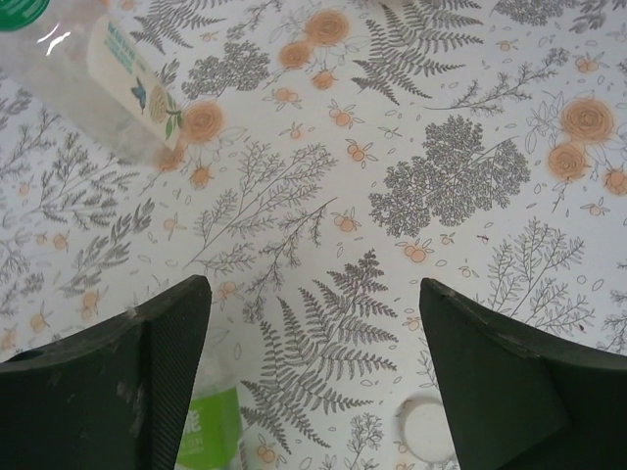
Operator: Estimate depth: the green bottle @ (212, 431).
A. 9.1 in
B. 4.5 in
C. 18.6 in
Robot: A
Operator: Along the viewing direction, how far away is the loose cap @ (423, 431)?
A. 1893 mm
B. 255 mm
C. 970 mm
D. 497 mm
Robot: B
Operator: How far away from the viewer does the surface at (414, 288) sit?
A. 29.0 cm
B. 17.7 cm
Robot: A
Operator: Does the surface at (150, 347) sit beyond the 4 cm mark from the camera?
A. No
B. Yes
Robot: B
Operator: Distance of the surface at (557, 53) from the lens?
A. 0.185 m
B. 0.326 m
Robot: B
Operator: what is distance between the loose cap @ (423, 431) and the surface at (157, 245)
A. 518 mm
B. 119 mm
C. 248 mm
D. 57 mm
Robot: C
